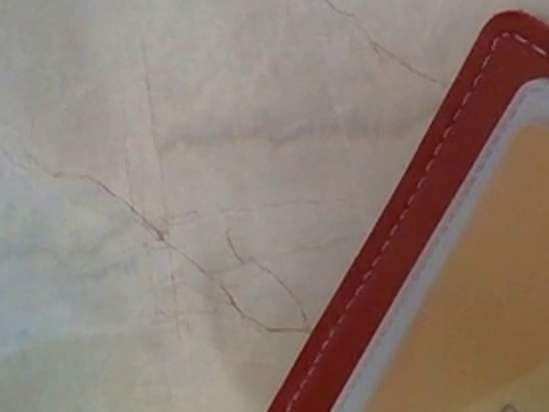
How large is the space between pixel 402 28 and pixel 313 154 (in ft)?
0.089

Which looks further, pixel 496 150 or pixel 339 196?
pixel 339 196

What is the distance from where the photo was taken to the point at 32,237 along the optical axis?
0.195 m

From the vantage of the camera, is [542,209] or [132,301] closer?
[542,209]

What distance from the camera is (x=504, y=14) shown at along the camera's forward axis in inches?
4.32

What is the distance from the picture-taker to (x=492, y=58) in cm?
11.2

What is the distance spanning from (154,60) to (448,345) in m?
0.082

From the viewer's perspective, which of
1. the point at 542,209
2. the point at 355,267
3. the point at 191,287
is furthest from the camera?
the point at 191,287

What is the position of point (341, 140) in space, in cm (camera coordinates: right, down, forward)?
(1.1, -1.1, 13.2)

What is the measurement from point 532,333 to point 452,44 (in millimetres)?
45

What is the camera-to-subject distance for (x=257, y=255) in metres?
0.147

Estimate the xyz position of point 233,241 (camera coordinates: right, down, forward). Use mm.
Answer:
(-7, 7, 151)

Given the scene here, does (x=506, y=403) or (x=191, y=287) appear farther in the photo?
(x=191, y=287)

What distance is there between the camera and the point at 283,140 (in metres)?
0.140

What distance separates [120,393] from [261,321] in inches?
1.89

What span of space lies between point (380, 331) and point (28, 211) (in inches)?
3.98

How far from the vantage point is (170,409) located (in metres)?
0.168

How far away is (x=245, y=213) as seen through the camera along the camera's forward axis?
148mm

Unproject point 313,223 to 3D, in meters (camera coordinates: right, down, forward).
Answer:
(0.007, 0.003, 0.137)

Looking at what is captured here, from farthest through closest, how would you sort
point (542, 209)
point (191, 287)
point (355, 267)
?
point (191, 287) > point (355, 267) > point (542, 209)

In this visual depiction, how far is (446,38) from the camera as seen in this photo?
117 millimetres

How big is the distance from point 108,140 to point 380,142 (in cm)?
6.9

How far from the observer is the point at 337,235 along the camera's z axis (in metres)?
0.134
